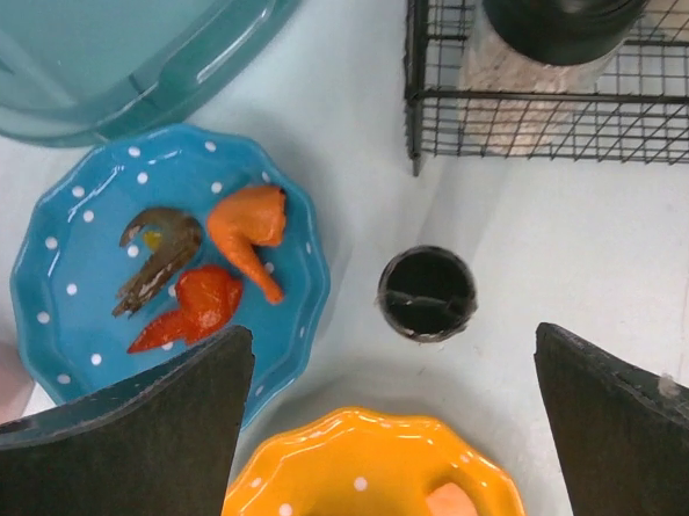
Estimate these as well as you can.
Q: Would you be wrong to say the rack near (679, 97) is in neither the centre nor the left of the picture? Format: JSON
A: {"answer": "no"}
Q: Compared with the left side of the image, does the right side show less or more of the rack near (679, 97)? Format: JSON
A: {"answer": "more"}
